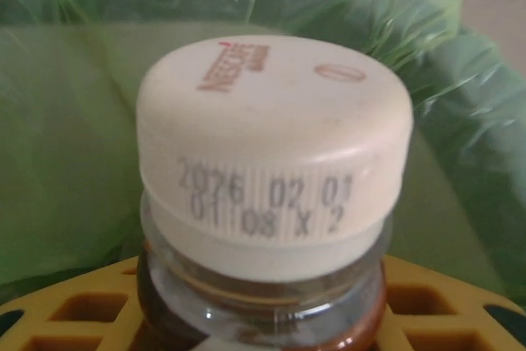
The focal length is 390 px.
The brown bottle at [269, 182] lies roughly 53 millimetres from the fingertips.
